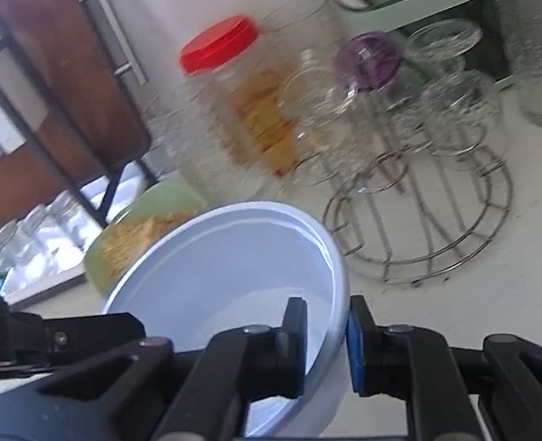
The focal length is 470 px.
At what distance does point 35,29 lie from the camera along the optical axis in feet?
1.552

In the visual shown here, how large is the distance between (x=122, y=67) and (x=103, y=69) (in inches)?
0.93

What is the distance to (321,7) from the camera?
408 mm

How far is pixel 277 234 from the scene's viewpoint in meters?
0.182

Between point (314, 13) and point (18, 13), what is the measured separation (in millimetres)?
354

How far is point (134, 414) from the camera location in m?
0.071

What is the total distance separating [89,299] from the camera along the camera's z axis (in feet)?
1.757

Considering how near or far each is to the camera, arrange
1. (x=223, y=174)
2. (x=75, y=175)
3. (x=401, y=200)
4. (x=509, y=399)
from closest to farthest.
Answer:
(x=509, y=399), (x=401, y=200), (x=223, y=174), (x=75, y=175)

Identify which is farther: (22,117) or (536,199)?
(22,117)

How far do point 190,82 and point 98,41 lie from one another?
129 mm

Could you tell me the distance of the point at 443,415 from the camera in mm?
61

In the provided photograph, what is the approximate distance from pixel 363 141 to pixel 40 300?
48.5 centimetres

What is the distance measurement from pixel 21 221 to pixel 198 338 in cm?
51.2

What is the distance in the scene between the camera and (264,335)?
10.6 cm

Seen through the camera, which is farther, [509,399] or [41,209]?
[41,209]

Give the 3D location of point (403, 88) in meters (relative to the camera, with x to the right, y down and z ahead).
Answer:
(0.103, -0.104, 0.348)

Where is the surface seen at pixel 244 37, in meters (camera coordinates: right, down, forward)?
(-0.029, -0.182, 0.448)

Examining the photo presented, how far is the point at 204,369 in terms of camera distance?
0.271ft

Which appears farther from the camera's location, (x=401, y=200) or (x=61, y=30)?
(x=61, y=30)

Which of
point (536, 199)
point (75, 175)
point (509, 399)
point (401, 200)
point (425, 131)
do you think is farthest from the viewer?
point (75, 175)

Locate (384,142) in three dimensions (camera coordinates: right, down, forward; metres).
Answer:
(0.094, -0.065, 0.377)

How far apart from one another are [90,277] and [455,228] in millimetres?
342

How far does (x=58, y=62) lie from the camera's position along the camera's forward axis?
491 mm
